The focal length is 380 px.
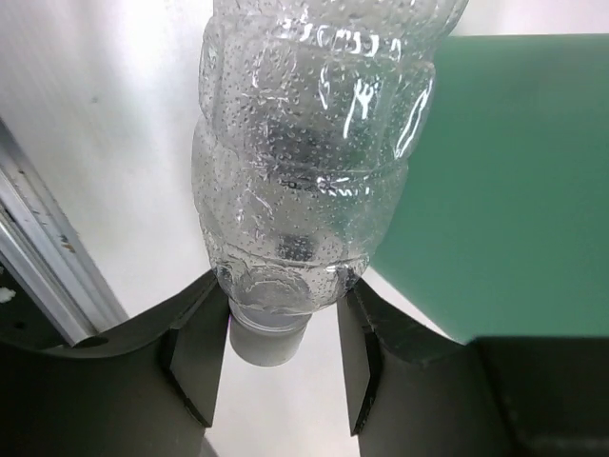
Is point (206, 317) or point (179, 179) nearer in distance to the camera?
point (206, 317)

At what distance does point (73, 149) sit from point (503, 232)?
0.236 meters

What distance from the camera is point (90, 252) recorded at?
0.814 ft

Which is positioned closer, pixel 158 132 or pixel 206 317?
pixel 206 317

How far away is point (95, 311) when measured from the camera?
0.881ft

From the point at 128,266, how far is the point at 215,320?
0.173 metres

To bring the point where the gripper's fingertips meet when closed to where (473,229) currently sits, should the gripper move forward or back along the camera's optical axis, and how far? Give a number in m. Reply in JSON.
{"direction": "forward", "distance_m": 0.038}

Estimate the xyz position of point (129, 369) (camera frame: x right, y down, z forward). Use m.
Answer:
(-0.028, 0.023, 0.062)

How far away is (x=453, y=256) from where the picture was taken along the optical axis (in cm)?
20.4

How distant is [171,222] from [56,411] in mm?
229

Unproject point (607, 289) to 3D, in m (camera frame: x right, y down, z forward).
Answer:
(0.117, 0.022, 0.140)

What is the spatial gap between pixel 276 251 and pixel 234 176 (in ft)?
0.077

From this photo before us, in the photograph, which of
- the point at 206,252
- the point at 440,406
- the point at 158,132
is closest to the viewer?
the point at 440,406

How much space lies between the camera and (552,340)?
3.3 cm

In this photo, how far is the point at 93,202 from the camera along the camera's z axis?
235 millimetres

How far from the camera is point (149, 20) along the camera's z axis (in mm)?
207

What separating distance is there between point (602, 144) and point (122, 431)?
177 millimetres

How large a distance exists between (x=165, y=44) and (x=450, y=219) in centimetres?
19.0

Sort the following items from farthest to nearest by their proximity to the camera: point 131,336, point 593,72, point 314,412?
1. point 314,412
2. point 593,72
3. point 131,336

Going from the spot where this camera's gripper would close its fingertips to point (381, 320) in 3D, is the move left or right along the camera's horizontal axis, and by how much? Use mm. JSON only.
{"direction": "right", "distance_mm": 25}

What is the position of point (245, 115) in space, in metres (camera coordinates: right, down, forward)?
(-0.012, -0.028, 0.091)

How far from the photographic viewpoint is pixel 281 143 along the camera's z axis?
91 millimetres

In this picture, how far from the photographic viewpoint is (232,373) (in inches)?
14.63

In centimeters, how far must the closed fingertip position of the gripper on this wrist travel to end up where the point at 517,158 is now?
11.5

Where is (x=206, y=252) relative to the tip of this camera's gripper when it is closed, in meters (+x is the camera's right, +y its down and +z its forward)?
(-0.066, -0.001, 0.143)

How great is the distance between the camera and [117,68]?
0.687ft

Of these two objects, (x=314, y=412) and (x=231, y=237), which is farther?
(x=314, y=412)
